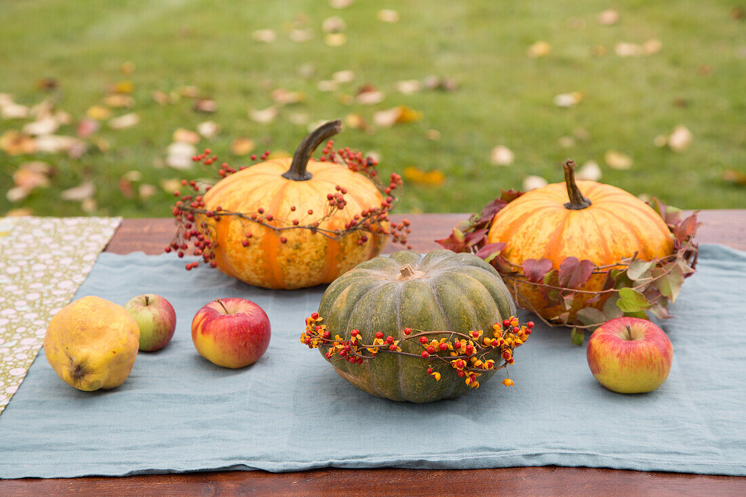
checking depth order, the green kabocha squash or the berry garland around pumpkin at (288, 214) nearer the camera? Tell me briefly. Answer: Looks like the green kabocha squash.
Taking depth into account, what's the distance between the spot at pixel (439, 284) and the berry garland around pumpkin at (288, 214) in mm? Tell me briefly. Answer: Straight line: 253 millimetres.
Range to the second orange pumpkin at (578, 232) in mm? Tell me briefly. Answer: Roughly 1065 millimetres from the viewpoint.
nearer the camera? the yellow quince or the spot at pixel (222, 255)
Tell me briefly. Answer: Closer: the yellow quince
